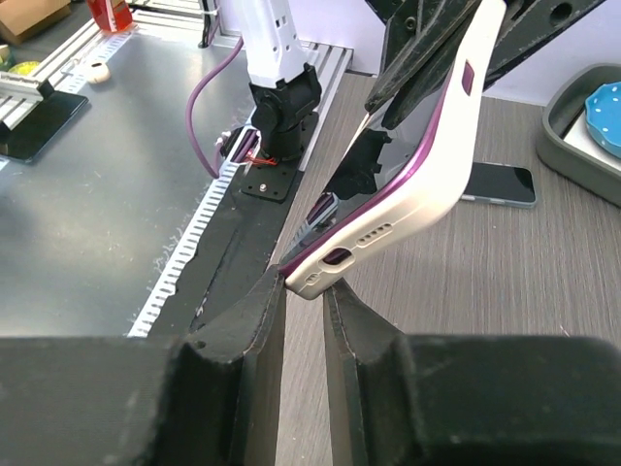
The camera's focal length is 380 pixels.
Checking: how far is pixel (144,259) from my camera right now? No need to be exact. roughly 50 centimeters
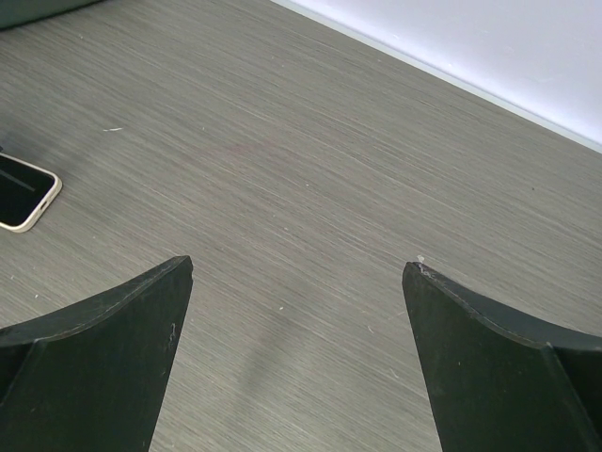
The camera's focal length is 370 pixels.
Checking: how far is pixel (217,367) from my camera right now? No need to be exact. roughly 36 centimeters
